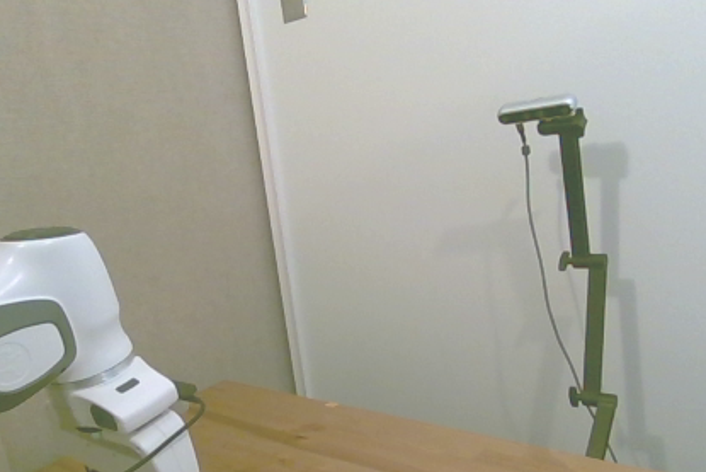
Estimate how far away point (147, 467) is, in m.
0.62
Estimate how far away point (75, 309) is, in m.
0.58
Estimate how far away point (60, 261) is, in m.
0.57
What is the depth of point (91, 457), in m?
0.69
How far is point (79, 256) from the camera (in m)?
0.59
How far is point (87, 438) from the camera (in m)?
0.68
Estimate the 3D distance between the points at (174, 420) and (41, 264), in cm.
17.8
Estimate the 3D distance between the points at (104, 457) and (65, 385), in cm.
10.1
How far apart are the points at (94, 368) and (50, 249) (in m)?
0.11
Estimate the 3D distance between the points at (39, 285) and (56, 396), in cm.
11.3
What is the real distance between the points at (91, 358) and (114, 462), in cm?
11.9
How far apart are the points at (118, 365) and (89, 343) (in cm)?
3.5
